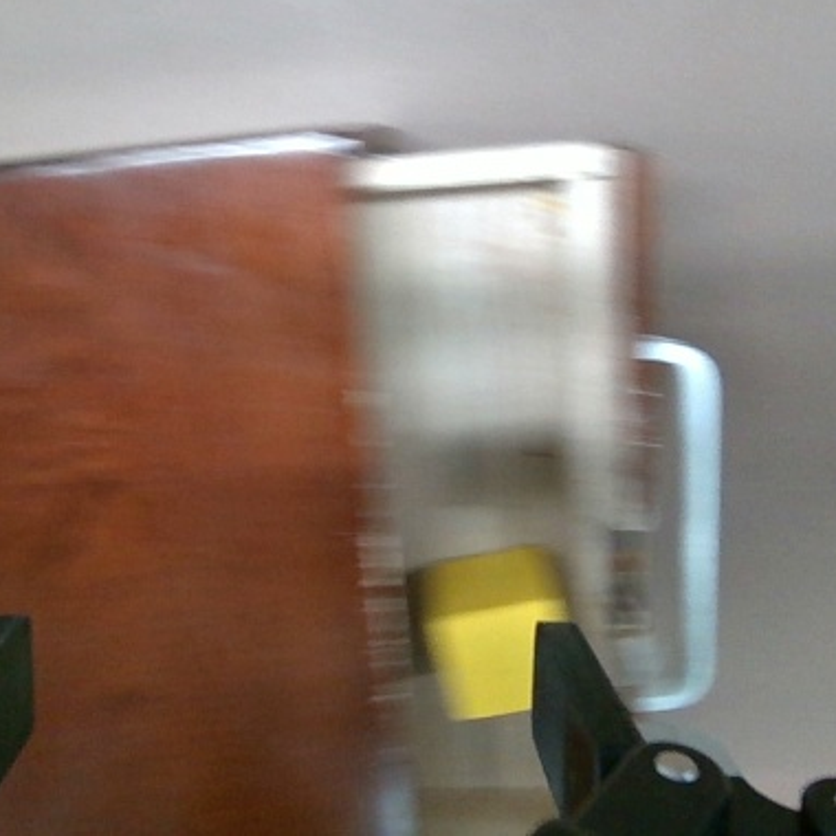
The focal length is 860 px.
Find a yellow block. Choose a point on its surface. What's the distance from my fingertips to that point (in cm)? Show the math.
Where the fingertips would meet: pixel (285, 639), depth ≈ 16.4 cm
Yellow block: pixel (487, 603), depth ≈ 35.0 cm
Ahead = object depth − fingertip depth = 35.0 − 16.4 = 18.6 cm
Right of the fingertips ≈ 7.1 cm
Down from the fingertips ≈ 5.6 cm
Straight-line distance = √(ahead² + right² + down²) = √(18.6² + 7.1² + 5.6²) = 20.7 cm
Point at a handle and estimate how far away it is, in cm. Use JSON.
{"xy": [696, 372], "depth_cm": 33.9}
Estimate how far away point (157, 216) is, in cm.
28.6
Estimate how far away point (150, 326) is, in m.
0.295
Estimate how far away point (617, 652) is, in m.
0.335
